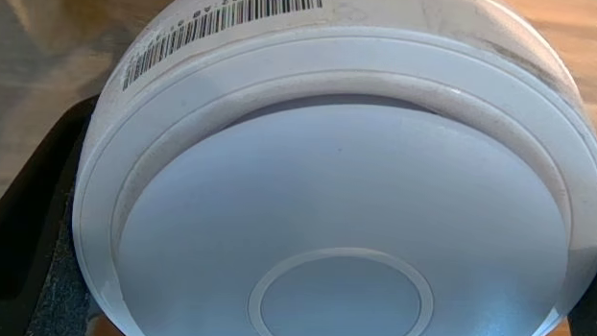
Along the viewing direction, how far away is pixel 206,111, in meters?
0.075

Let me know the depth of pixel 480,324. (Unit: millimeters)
94

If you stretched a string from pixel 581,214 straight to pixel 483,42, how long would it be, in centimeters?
2.9

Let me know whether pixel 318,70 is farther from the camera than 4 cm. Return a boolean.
true

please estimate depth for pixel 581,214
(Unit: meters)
0.086

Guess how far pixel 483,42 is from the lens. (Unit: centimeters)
7.4

